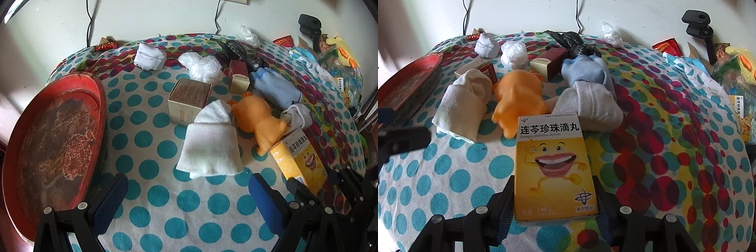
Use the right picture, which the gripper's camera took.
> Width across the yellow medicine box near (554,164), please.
1.9 inches
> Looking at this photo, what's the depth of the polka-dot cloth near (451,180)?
5.2 inches
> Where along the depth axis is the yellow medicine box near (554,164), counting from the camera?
4.1 inches
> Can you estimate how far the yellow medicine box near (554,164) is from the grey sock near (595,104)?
2.5 inches
